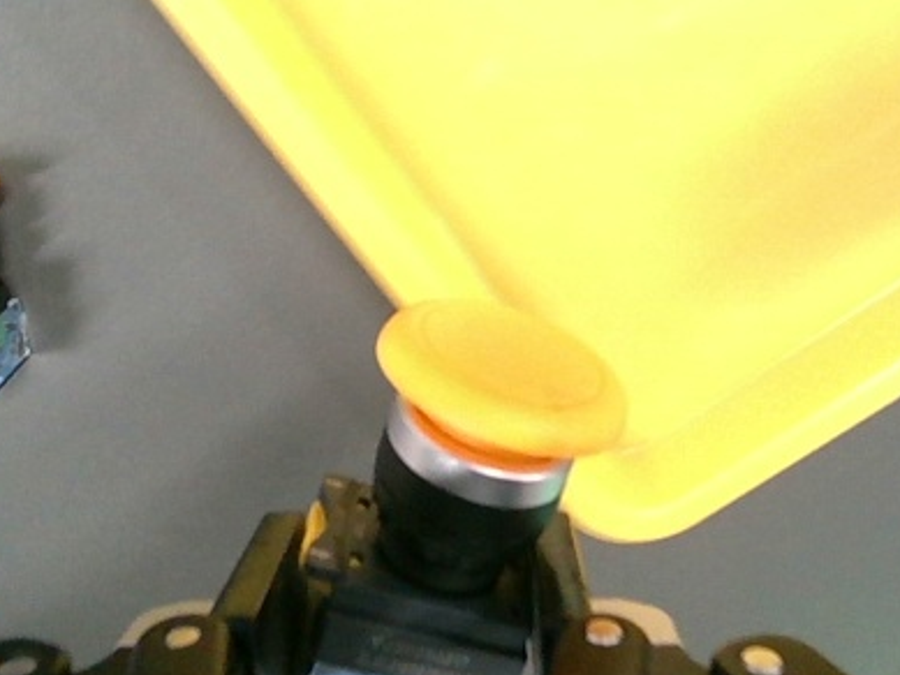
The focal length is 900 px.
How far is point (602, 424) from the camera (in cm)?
13.1
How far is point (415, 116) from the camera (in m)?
0.32
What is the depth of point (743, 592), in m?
0.41
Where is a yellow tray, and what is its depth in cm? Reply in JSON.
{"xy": [709, 35], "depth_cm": 32.1}
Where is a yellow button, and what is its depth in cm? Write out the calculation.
Pixel: (503, 382)
Edges: (382, 335), (622, 428)
Apparent span = √((622 - 382)² + (428 - 335)²) = 257 px
Physical span ≈ 3.9 cm
Depth = focal length · physical span / apparent span = 900 · 3.9 / 257 = 13.7 cm
